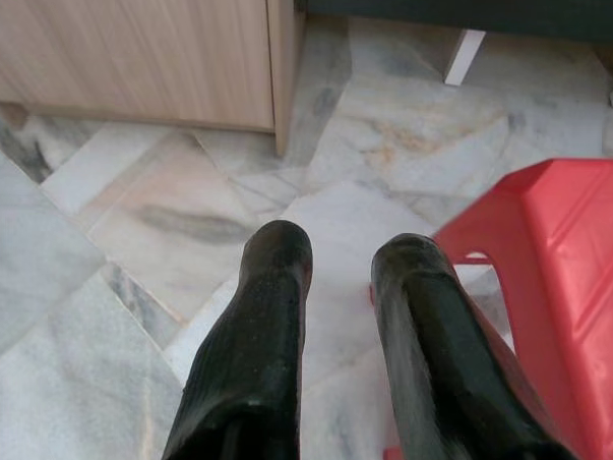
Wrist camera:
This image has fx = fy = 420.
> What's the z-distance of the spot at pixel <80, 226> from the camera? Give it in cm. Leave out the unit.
78
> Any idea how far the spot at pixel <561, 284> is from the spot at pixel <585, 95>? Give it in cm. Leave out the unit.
88
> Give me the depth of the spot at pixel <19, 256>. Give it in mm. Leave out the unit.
748
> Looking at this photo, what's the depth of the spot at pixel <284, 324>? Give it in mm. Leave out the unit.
65
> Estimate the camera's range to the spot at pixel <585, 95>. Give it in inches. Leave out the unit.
38
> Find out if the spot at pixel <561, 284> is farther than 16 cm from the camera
Yes
